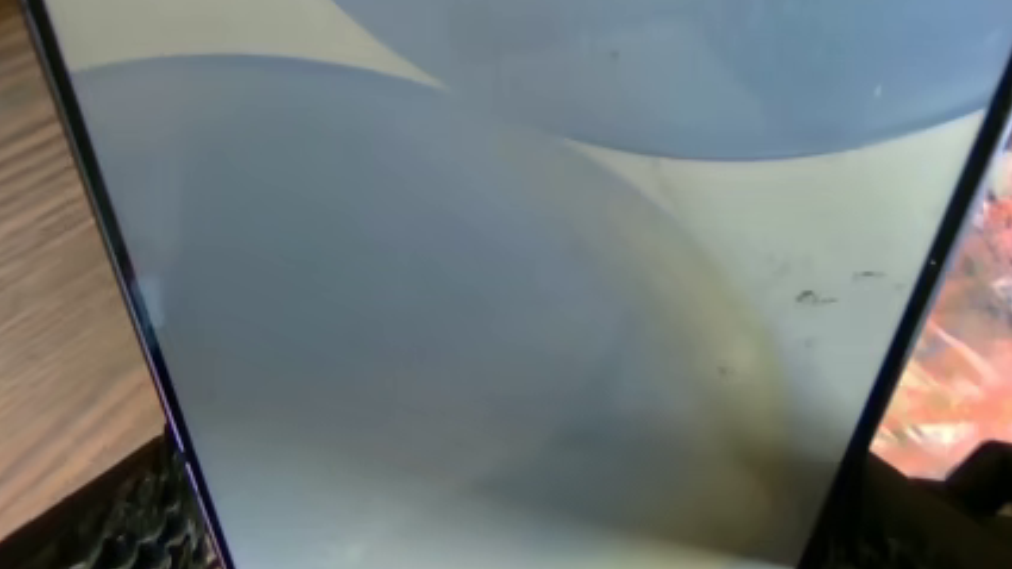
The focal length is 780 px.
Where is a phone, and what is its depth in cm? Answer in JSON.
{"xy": [539, 101], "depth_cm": 6.2}
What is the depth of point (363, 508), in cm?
8.8
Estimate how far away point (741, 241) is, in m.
0.068
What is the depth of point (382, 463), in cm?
8.4
